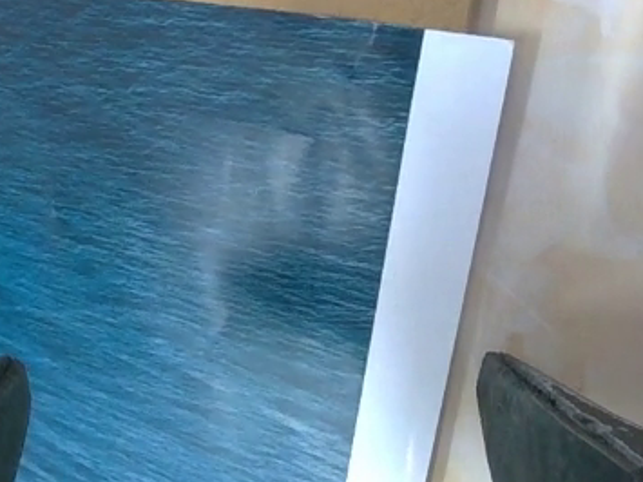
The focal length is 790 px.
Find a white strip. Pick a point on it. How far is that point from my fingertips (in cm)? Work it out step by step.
Where the fingertips would meet: at (253, 369), depth ≈ 14.9 cm
White strip: at (462, 66), depth ≈ 14.1 cm
Forward = object depth - fingertip depth = 14.1 - 14.9 = -0.8 cm
Right of the fingertips ≈ 3.8 cm
Down from the fingertips ≈ -5.5 cm
Straight-line distance = sqrt(forward^2 + right^2 + down^2) = sqrt((-0.8)^2 + 3.8^2 + (-5.5)^2) = 6.7 cm
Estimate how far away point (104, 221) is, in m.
0.19
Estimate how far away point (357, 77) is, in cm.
15.1
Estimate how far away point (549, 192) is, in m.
0.14
